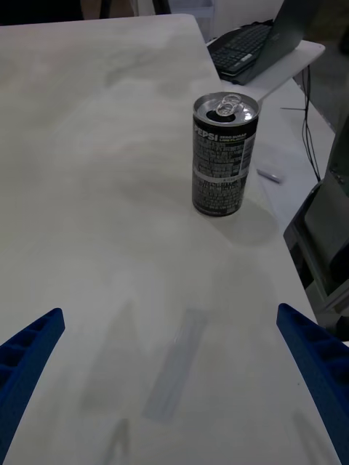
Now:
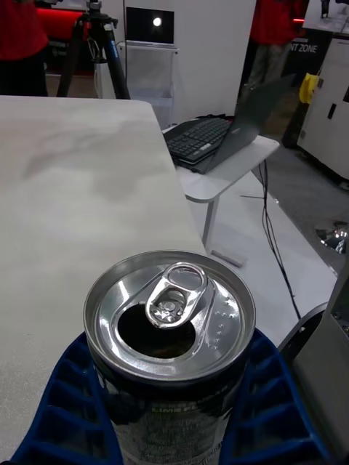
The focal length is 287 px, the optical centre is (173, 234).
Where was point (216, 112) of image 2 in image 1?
[262, 19]
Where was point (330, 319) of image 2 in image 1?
[328, 175]
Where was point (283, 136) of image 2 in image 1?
[340, 41]
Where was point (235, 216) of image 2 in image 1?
[278, 134]
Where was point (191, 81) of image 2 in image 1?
out of view
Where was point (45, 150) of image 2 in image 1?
[114, 66]
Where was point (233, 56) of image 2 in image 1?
out of view
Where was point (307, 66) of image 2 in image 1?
out of view
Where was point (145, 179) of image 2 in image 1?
[193, 82]
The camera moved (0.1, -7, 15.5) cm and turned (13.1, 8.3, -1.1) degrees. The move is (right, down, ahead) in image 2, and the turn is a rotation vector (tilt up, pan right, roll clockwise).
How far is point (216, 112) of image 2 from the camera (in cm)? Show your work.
Match in image 1: (262, 19)
Lens distortion: small
Corrected for the turn = (262, 19) rotated by (-13.1, -8.3, 1.1) degrees = (213, 114)
Disparity in x = 213 - 216 = -3 px, too small to triangulate
Estimated depth ~ 258.4 cm
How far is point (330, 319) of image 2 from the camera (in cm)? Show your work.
Match in image 1: (328, 175)
Lens distortion: small
Corrected for the turn = (328, 175) rotated by (-13.1, -8.3, 1.1) degrees = (276, 245)
Disparity in y = 245 - 319 = -74 px
Pixels from centre = 245 - 234 = 11 px
Depth = (focal length * move down - pixels from centre * move ahead) / disparity = (287 * (-7) - 11 * 15.5) / (-74) = (-2009 - 170.5) / (-74) = -2179.5 / (-74) = 29.5 cm
